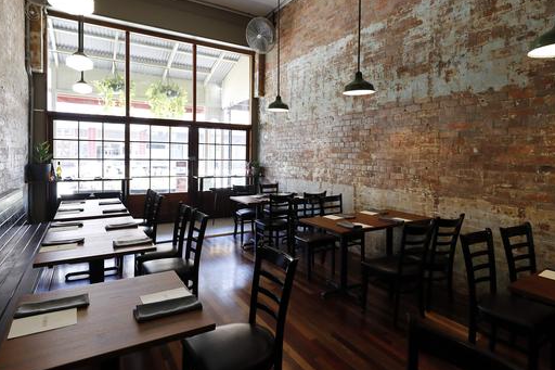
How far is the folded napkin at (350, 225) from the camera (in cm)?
350.8
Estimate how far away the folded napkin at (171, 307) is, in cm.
155.3
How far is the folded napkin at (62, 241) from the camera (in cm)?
259.7
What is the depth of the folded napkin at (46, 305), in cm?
157.5
